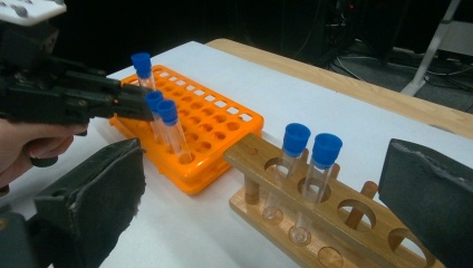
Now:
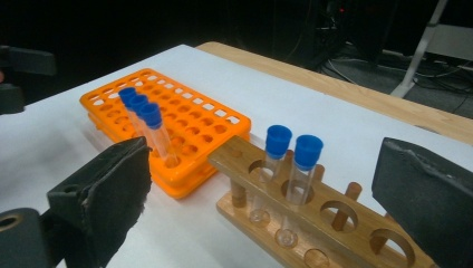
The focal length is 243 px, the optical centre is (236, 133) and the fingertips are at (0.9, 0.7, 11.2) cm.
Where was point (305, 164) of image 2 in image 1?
[324, 163]
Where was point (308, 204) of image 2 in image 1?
[325, 202]
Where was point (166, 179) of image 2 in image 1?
[180, 175]
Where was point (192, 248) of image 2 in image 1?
[205, 243]
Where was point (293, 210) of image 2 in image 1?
[310, 208]
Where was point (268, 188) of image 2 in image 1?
[284, 185]
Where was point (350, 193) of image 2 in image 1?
[366, 192]
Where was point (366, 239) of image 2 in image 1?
[385, 238]
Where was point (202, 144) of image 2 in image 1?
[215, 141]
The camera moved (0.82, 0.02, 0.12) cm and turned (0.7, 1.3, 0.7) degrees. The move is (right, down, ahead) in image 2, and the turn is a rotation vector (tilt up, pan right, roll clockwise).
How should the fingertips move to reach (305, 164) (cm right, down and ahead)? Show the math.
In image 1: (324, 163)
Lens distortion: small
Without the rotation = (324, 163) rotated by (-0.7, -1.3, -0.7) degrees = (318, 165)
Shift in x = 318 - 305 = 13 px
Pixels from centre = 318 - 236 = 82 px
Depth = (focal length × move right - pixels from centre × move ahead) / shift = (243 × 0.82 - 82 × 0.12) / 13 = (199.26 - 9.84) / 13 = 189.42 / 13 = 14.6 cm
Right of the camera = (x - centre x) × depth / focal length = (305 - 236) × 14.6 / 243 = 4.1 cm
Down from the camera = (y - centre y) × depth / focal length = (164 - 133) × 14.6 / 243 = 1.9 cm
From the fingertips = (right, down, depth) - fingertips = (4.1, 1.9, 14.6) - (0.9, 0.7, 11.2) = (3.2, 1.2, 3.4) cm
Between the fingers? no
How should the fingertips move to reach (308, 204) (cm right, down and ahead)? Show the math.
In image 1: (325, 202)
Lens distortion: small
Without the rotation = (325, 202) rotated by (-0.7, -1.3, -0.7) degrees = (320, 204)
Shift in x = 320 - 308 = 12 px
Pixels from centre = 320 - 236 = 84 px
Depth = (focal length × move right - pixels from centre × move ahead) / shift = (243 × 0.82 - 84 × 0.12) / 12 = (199.26 - 10.08) / 12 = 189.18 / 12 = 15.8 cm
Right of the camera = (x - centre x) × depth / focal length = (308 - 236) × 15.8 / 243 = 4.7 cm
Down from the camera = (y - centre y) × depth / focal length = (204 - 133) × 15.8 / 243 = 4.6 cm
From the fingertips = (right, down, depth) - fingertips = (4.7, 4.6, 15.8) - (0.9, 0.7, 11.2) = (3.8, 3.9, 4.6) cm
Between the fingers? no
